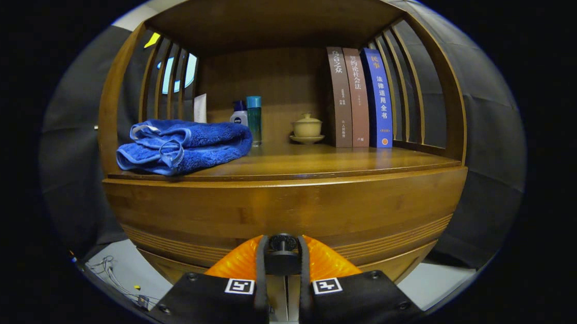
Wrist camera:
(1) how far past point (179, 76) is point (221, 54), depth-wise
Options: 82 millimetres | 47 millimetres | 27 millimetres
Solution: 82 millimetres
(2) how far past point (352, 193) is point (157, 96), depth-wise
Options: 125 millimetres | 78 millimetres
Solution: 125 millimetres
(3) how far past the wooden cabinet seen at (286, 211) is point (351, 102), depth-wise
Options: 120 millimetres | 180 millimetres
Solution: 180 millimetres
